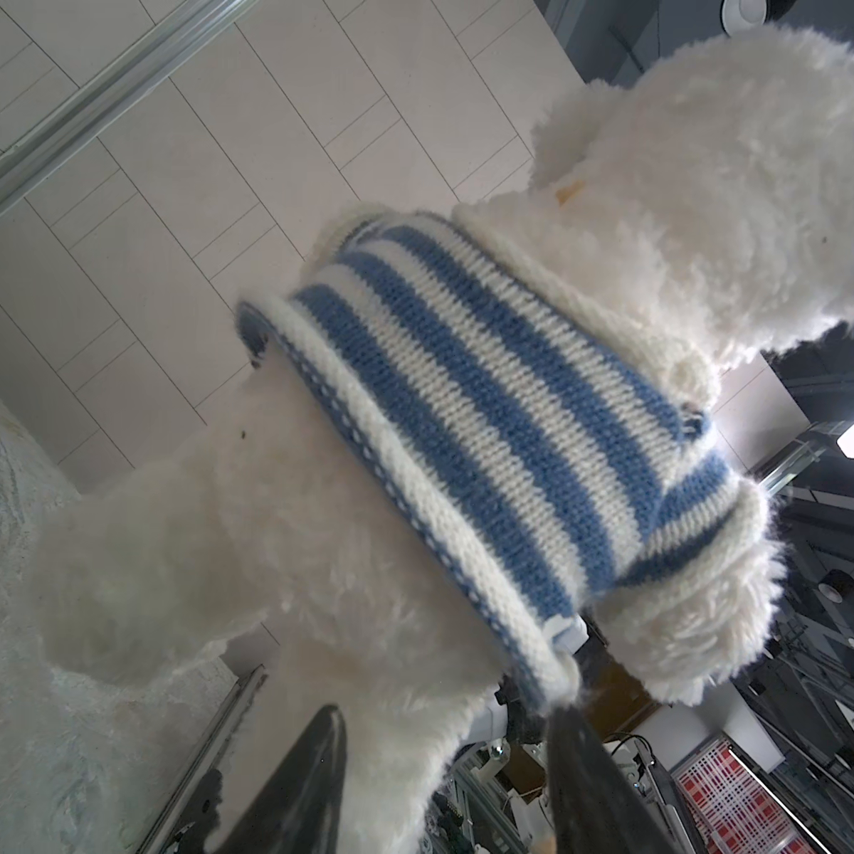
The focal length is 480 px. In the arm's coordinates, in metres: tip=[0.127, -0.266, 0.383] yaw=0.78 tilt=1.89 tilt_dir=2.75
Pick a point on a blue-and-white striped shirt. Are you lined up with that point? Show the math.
Blue-and-white striped shirt: at (487, 413)
Spot straight below the gripper: (439, 731)
Error right in the picture ≈ -0.039 m (measured in the arm's xy plane; from this camera angle, the point appears right of the landing spot)
Error up in the picture ≈ 0.000 m
Picture right, in the arm's axes = (cos(yaw), sin(yaw)) = (cos(0.78), sin(0.78)) = (0.711, 0.703)
Picture up, in the arm's axes = (-sin(yaw), cos(yaw)) = (-0.703, 0.711)
Move = error right × picture right + error up × picture up = -0.039 × (0.711, 0.703) + 0.000 × (-0.703, 0.711) = (-0.028, -0.027) m
Target = tip + move = (0.127, -0.266) + (-0.028, -0.027) = (0.099, -0.293) m
Length of the move = √((-0.028)² + (-0.027)²) = 0.039 m
Lined up (within 0.02 m)? 0.039 ≥ 0.02, so no
